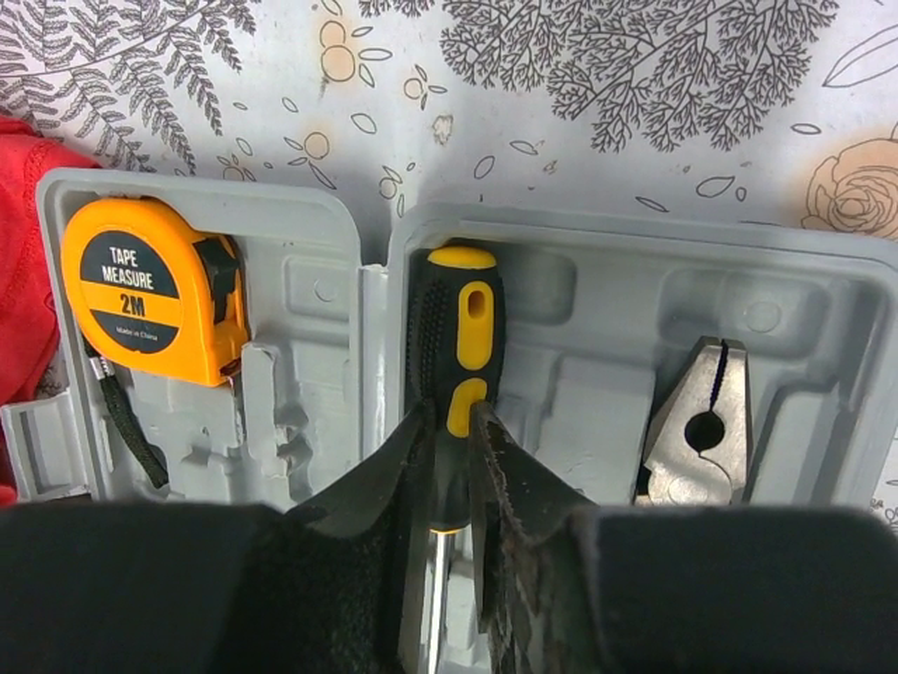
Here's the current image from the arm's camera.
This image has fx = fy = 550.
### The red cloth at pixel (30, 333) or the screwdriver, farther from camera?
A. the red cloth
B. the screwdriver
A. the red cloth

### open gripper how much for the tape measure at pixel (155, 294)?
A. 2.8 centimetres
B. 6.1 centimetres
C. 1.3 centimetres
B. 6.1 centimetres

### Measure how far the tape measure at pixel (155, 294) and the red cloth at pixel (30, 333) are from each other.
A. 15.9 centimetres
B. 9.7 centimetres
B. 9.7 centimetres

